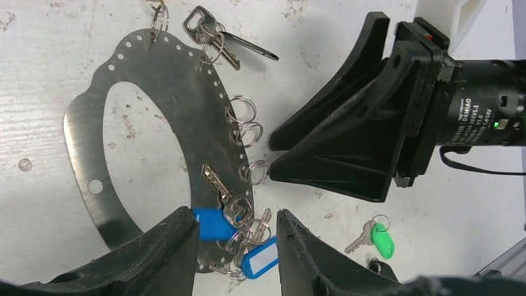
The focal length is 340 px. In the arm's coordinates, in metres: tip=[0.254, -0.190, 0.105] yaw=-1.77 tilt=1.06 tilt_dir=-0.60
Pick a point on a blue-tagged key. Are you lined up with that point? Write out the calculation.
Blue-tagged key: at (261, 259)
Where the gripper would land, going straight down: (155, 205)
Error right in the image ≈ 0.088 m
Error up in the image ≈ -0.045 m
Image right, in the arm's axes = (cos(yaw), sin(yaw)) = (cos(-1.77), sin(-1.77)) = (-0.198, -0.980)
Image up, in the arm's axes = (-sin(yaw), cos(yaw)) = (0.980, -0.198)
Move = error right · image right + error up · image up = 0.088 · (-0.198, -0.980) + (-0.045) · (0.980, -0.198) = (-0.062, -0.077) m
Target = tip + move = (0.254, -0.190) + (-0.062, -0.077) = (0.192, -0.267) m
Distance to move = √((-0.062)² + (-0.077)²) = 0.099 m
Lined up (within 0.02 m)? 0.099 ≥ 0.02, so no
